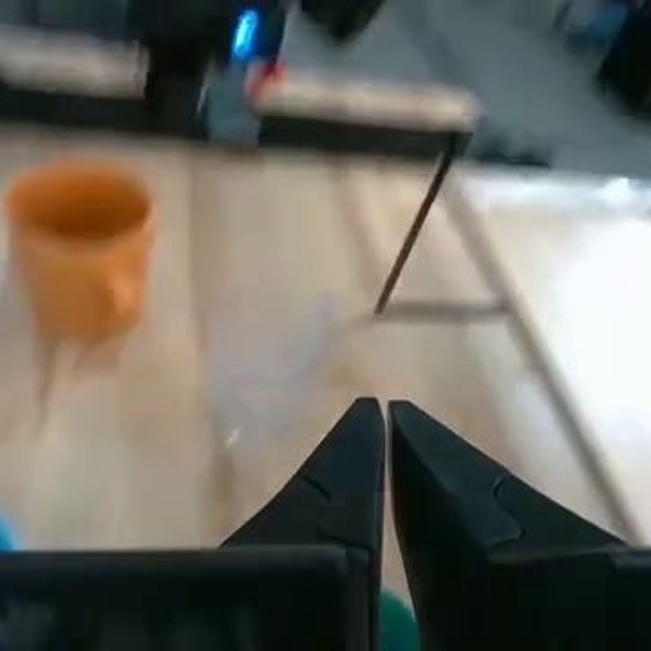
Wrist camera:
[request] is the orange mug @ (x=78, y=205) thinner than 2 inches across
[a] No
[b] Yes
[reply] a
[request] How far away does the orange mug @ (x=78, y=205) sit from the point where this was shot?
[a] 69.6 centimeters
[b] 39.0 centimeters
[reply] b
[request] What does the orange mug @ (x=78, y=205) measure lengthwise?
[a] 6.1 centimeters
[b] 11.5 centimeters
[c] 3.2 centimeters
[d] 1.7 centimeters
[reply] b
